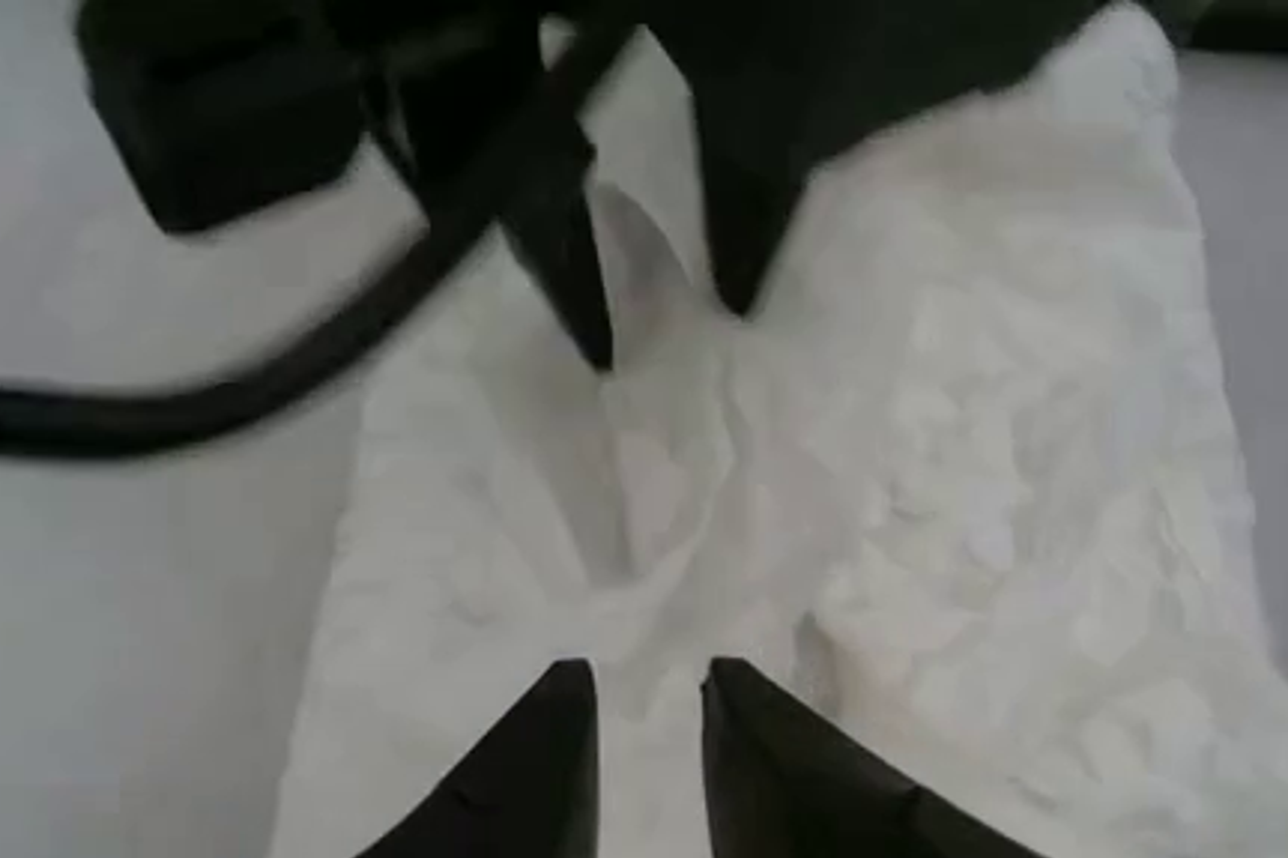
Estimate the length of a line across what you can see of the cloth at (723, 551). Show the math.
Physical size ≈ 25.2 cm
Edge pixels: (310, 665), (1229, 413)
Size in the image = √((1229 - 310)² + (665 - 413)²) = 953 px
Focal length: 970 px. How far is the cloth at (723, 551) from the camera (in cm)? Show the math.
Depth = focal length × physical size / size in the image = 970 × 25.2 / 953 = 25.6 cm
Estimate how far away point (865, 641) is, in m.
0.226
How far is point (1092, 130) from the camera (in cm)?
27.7
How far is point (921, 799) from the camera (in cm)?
7.3
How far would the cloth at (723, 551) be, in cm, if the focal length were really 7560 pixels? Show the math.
Depth = focal length × physical size / size in the image = 7560 × 25.2 / 953 = 199.9 cm
